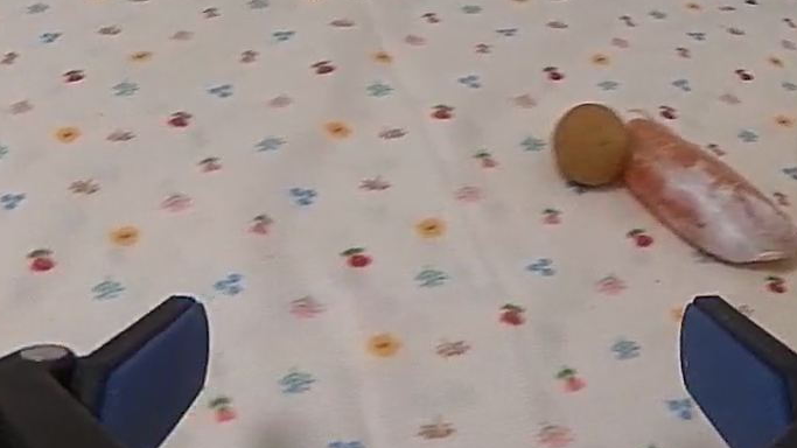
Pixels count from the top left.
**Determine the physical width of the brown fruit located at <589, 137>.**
24 mm

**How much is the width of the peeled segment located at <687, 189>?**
26 mm

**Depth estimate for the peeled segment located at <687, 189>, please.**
262 mm

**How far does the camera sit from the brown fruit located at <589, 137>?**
273 mm

